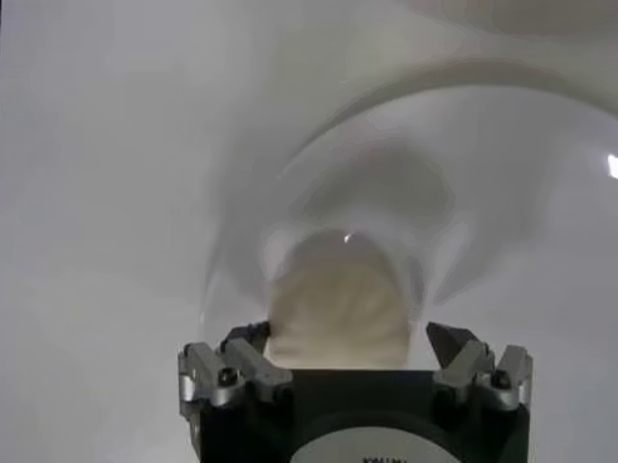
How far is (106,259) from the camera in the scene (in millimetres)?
264

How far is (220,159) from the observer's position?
0.26 meters

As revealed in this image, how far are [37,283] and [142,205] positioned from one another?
84 mm

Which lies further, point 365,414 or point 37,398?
point 37,398

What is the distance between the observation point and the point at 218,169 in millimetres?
257

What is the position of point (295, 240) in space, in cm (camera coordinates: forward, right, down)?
(24.0, -0.8, 0.5)

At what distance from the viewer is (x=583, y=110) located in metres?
0.22

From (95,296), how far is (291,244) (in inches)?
5.11

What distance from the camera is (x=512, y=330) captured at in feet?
0.79

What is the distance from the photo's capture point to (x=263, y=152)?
255 millimetres

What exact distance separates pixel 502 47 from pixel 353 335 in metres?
0.19

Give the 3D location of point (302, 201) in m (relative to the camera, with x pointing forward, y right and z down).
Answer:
(0.235, -0.003, -0.016)

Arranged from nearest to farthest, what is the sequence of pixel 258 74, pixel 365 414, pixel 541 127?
pixel 365 414 → pixel 541 127 → pixel 258 74

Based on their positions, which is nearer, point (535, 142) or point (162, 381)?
point (535, 142)

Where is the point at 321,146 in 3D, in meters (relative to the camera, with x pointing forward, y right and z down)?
(0.227, 0.007, -0.046)

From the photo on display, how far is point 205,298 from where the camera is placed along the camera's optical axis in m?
0.26

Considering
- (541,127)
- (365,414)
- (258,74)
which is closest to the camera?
(365,414)

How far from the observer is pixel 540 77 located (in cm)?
23.9

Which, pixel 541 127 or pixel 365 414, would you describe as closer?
pixel 365 414

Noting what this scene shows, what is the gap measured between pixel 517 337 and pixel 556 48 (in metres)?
0.17

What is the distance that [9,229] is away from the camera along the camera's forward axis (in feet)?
0.88

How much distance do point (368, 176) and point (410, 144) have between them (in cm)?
3.0

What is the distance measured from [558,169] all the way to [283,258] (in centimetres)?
16.4
